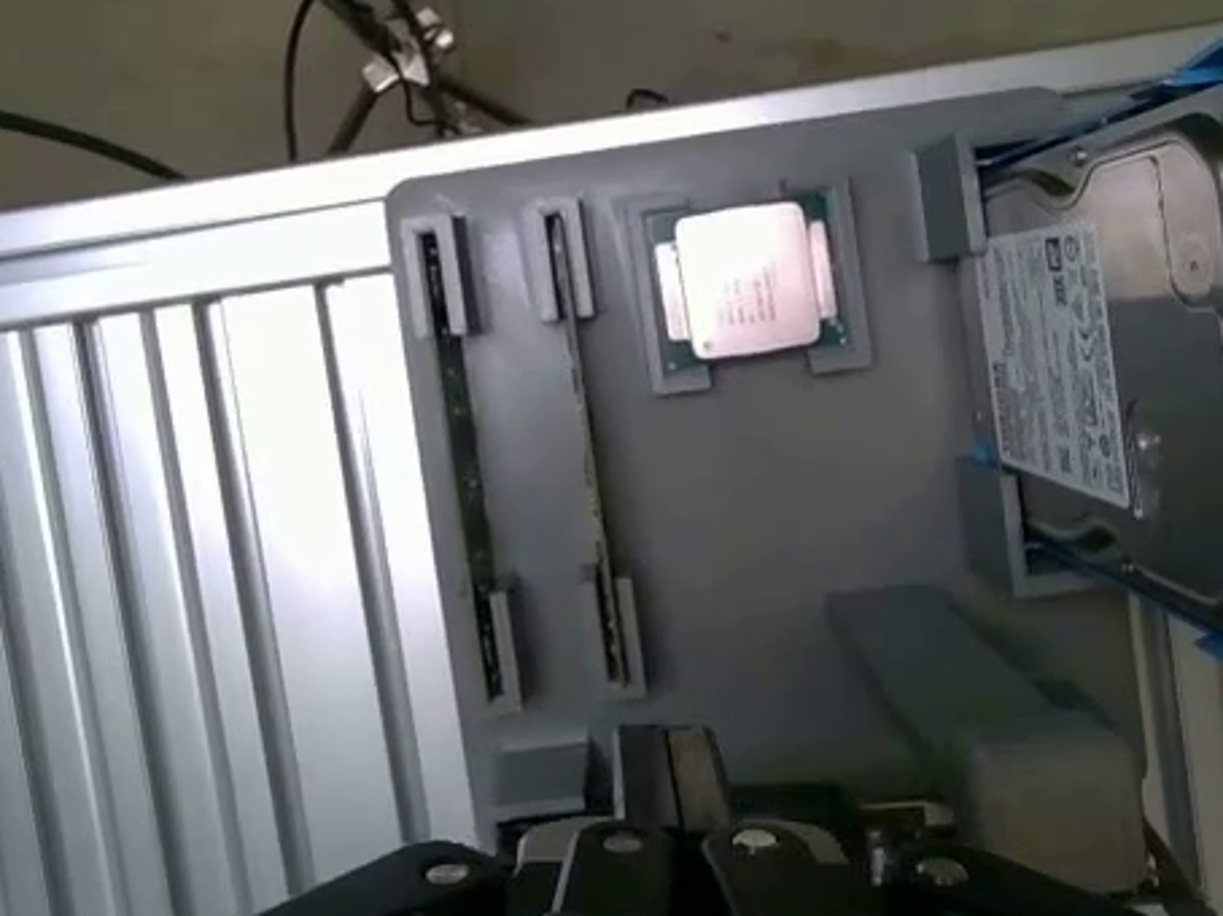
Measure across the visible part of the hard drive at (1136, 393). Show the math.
Actual size ≈ 9.8 cm
Endpoints: (1105, 129), (1161, 599)
Size in pixels = √((1161 - 1105)² + (599 - 129)²) = 473 px
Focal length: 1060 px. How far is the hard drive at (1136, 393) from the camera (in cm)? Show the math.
Depth = focal length · actual size / size in pixels = 1060 · 9.8 / 473 = 22.0 cm
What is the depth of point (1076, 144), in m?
0.230
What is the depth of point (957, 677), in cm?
23.2
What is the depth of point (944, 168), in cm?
29.1
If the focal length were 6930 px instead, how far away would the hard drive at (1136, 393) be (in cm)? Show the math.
Depth = focal length · actual size / size in pixels = 6930 · 9.8 / 473 = 143.6 cm
